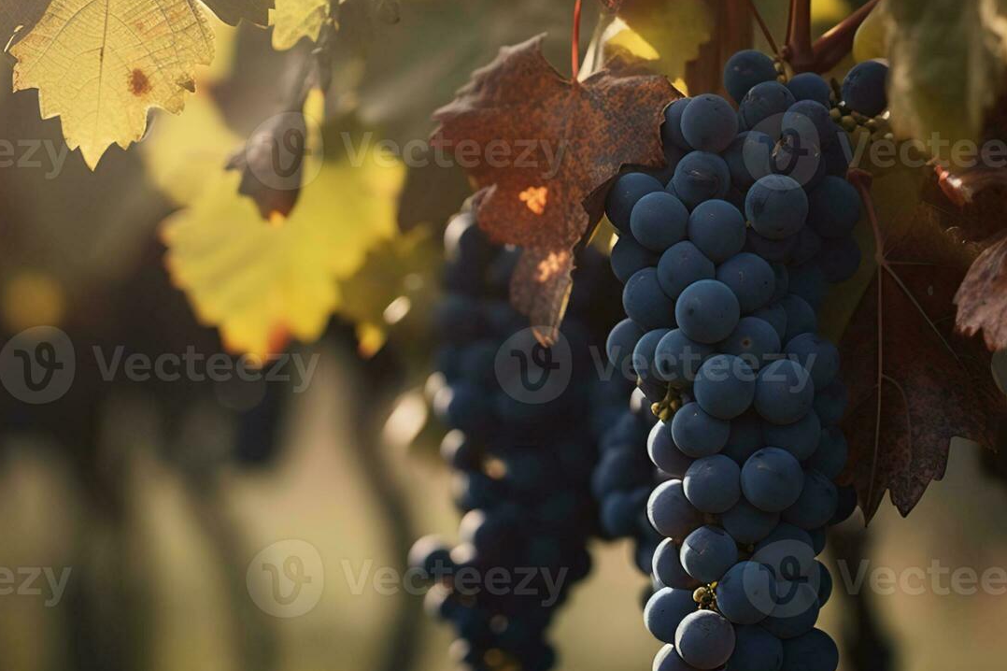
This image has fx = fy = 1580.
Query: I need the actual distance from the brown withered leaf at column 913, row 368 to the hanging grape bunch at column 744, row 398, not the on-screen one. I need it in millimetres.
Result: 66
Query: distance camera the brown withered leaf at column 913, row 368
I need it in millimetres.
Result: 420
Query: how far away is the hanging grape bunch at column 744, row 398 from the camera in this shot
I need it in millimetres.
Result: 380
